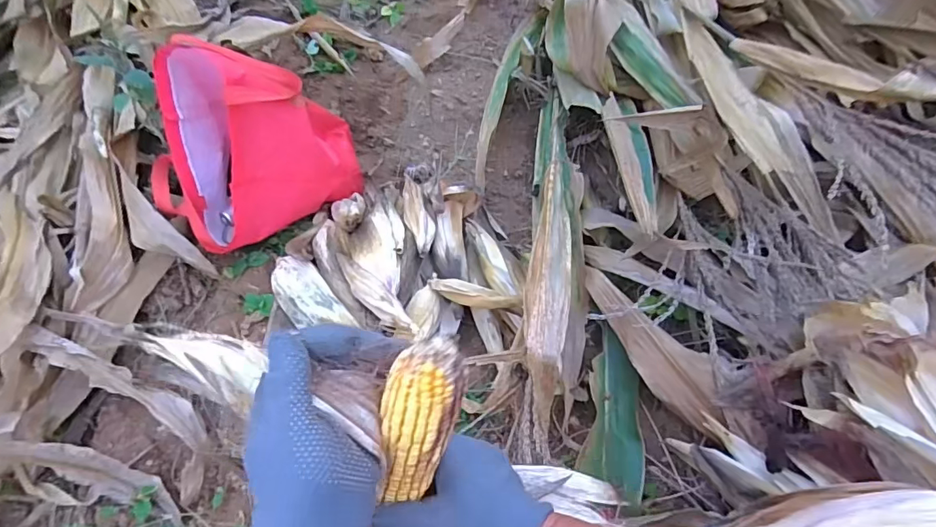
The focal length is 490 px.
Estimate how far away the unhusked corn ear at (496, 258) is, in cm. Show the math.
Opposite edges: (476, 221), (507, 295)
True size ≈ 13.0 cm
Apparent size = √((507 − 476)² + (295 − 221)²) = 80 px
Distance = focal length × true size / apparent size = 490 × 13.0 / 80 = 79.6 cm
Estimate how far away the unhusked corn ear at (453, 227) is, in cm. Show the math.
Opposite edges: (460, 185), (448, 278)
True size ≈ 16.5 cm
Apparent size = √((460 − 448)² + (278 − 185)²) = 94 px
Distance = focal length × true size / apparent size = 490 × 16.5 / 94 = 86.0 cm
